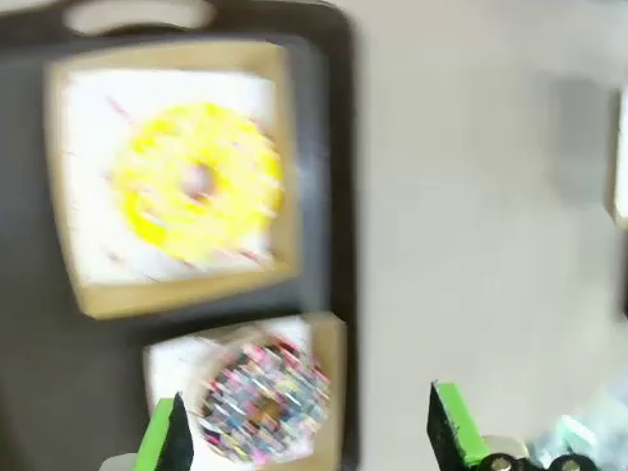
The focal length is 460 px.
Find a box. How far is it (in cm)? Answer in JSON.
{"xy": [261, 59], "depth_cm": 26.8}
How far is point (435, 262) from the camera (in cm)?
39.0
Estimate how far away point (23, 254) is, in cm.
24.6
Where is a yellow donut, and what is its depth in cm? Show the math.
Position in the image: (198, 174)
Edges: (131, 226), (264, 135)
Size in the image = sqrt((264 - 131)^2 + (226 - 135)^2) = 161 px
Actual size ≈ 9.3 cm
Depth = focal length * actual size / size in the image = 460 * 9.3 / 161 = 26.6 cm
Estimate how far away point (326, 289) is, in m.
0.34
